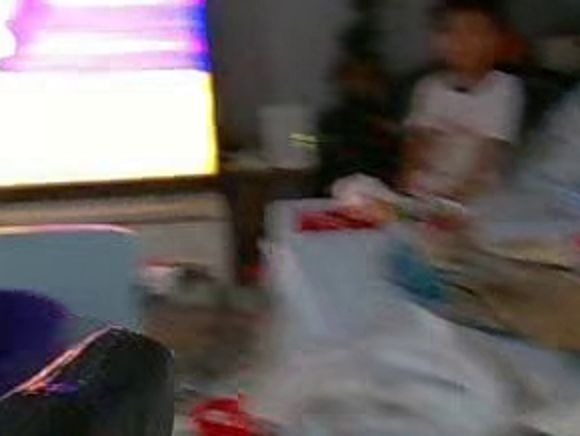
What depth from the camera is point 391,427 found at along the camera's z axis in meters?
0.40

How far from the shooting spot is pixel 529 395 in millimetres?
407

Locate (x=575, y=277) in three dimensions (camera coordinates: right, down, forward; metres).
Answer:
(0.198, 0.040, 0.552)

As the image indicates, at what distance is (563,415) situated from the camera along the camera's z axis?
0.37 meters

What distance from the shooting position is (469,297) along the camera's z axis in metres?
0.53

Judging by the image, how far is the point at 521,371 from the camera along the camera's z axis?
437 mm

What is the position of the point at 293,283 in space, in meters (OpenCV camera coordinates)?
(0.002, 0.050, 0.628)

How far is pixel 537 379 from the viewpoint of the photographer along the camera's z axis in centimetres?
42.8

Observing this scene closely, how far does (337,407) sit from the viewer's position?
426mm

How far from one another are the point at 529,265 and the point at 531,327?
78 mm

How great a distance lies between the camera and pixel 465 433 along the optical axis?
386 mm

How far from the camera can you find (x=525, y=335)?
19.02 inches

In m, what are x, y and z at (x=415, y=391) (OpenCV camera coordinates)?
(0.066, 0.091, 0.421)

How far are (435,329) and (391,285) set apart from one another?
12.8cm
